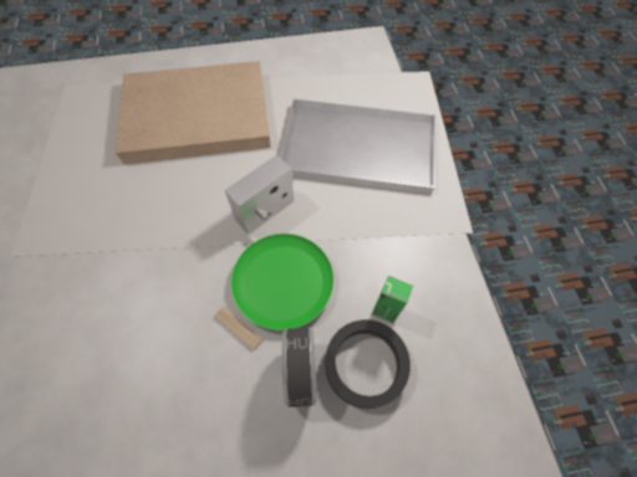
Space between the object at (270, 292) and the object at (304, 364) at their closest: 0.6 inches
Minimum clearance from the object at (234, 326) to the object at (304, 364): 1.3 inches
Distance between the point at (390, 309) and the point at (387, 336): 1.3 inches
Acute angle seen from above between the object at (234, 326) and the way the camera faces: 53 deg
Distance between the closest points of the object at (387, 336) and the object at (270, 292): 1.3 inches
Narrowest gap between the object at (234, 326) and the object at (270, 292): 0.4 inches
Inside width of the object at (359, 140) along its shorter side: 5.6 inches
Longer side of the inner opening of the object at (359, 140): 9.2 inches
